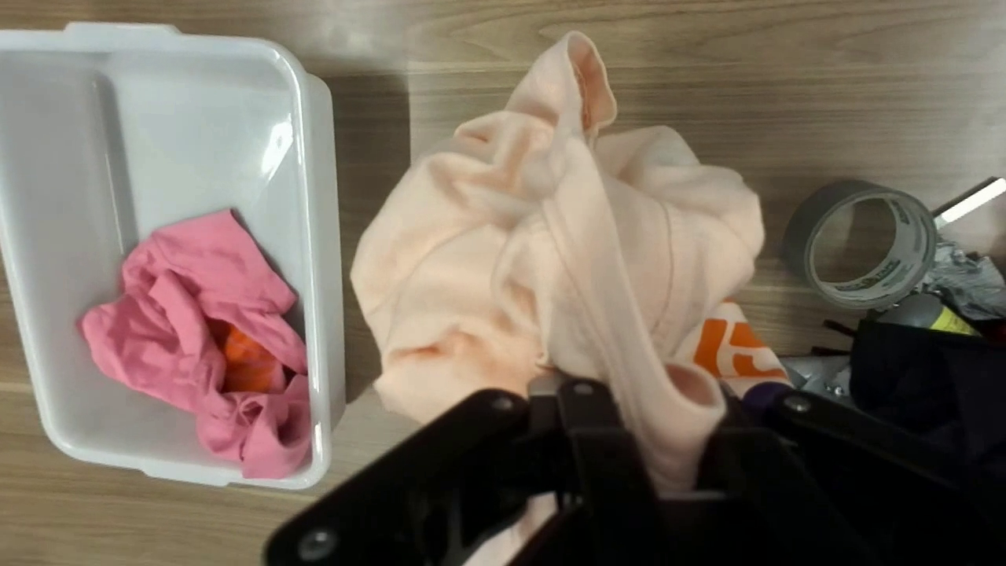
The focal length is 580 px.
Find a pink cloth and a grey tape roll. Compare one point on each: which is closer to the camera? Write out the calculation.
Pink cloth: at (197, 273), depth ≈ 54.0 cm
Grey tape roll: at (882, 288), depth ≈ 42.5 cm
Compare the depths: 42.5 < 54.0
Closer to the camera: grey tape roll
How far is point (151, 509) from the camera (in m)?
0.658
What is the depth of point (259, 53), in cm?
38.7
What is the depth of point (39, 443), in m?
0.651
